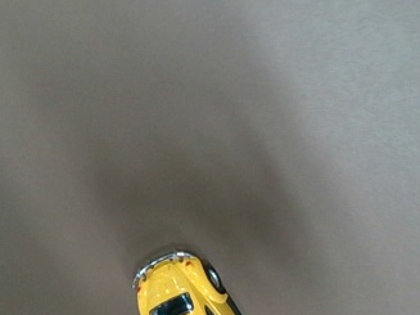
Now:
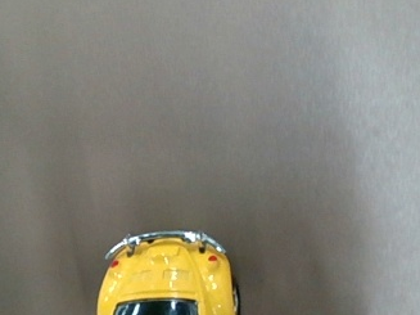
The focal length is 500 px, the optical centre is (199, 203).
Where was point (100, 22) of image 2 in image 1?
[46, 19]
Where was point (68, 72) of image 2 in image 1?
[40, 59]
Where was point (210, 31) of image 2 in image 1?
out of view
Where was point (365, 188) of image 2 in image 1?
[244, 57]
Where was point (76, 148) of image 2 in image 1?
[64, 104]
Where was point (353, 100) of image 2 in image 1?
[216, 6]
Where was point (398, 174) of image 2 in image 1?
[260, 41]
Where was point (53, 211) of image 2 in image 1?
[67, 149]
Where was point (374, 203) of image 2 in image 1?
[253, 64]
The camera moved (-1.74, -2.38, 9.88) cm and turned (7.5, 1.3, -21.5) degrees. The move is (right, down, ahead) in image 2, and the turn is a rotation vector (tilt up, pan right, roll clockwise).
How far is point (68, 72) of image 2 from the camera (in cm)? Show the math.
Same point in image 1: (40, 59)
Lens distortion: small
With the camera's turn undone = (40, 59) rotated by (-7.5, -1.3, 21.5) degrees = (84, 77)
Shift in x = 84 − 68 = 16 px
Pixels from centre = 84 − 199 = -115 px
Depth = (focal length × move right − pixels from centre × move ahead) / shift = (500 × (-1.74) − (-115) × 9.88) / 16 = (-870 − (-1136.2)) / 16 = 266.2 / 16 = 16.6 cm
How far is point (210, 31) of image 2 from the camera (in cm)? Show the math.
Same point in image 1: out of view, so can't triangulate
Depth ≈ 16.7 cm
